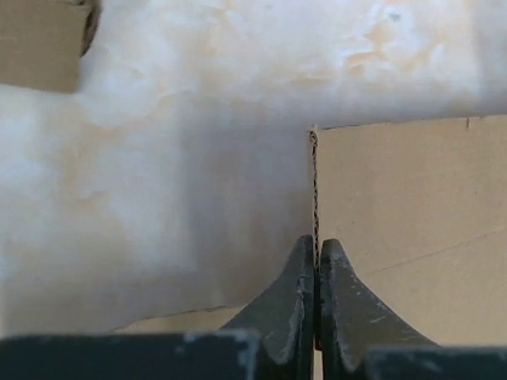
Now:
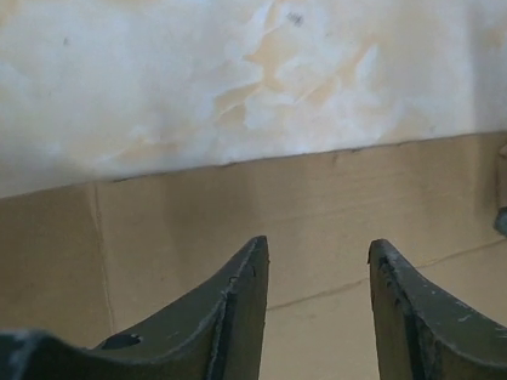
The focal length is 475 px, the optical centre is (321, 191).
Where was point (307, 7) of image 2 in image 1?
[401, 11]
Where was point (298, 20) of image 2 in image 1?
[396, 17]
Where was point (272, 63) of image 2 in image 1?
[379, 42]
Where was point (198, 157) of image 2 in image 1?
[334, 92]
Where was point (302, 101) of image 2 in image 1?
[397, 69]
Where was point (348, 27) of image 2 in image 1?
[425, 27]
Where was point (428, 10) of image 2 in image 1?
[475, 25]
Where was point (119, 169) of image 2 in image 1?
[289, 89]
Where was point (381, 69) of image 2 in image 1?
[445, 59]
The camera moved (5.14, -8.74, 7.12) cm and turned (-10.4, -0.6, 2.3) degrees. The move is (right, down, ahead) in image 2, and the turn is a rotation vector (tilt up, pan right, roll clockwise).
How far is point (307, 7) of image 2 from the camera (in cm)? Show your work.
In image 1: (401, 11)
Lens distortion: small
Without the rotation = (401, 11) rotated by (10.4, 0.6, -2.3) degrees = (404, -100)
Parallax in y = -100 − 7 = -107 px
Pixels from centre = -100 − 191 = -291 px
Depth = (focal length × move down − pixels from centre × move ahead) ÷ parallax = (475 × (-8.74) − (-291) × 7.12) ÷ (-107) = (-4151.5 − (-2071.92)) ÷ (-107) = -2079.58 ÷ (-107) = 19.4 cm
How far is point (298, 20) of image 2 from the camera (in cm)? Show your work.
In image 1: (396, 17)
Lens distortion: small
Without the rotation = (396, 17) rotated by (10.4, 0.6, -2.3) degrees = (399, -93)
Parallax in y = -93 − 20 = -113 px
Pixels from centre = -93 − 191 = -284 px
Depth = (focal length × move down − pixels from centre × move ahead) ÷ parallax = (475 × (-8.74) − (-284) × 7.12) ÷ (-113) = (-4151.5 − (-2022.08)) ÷ (-113) = -2129.42 ÷ (-113) = 18.8 cm
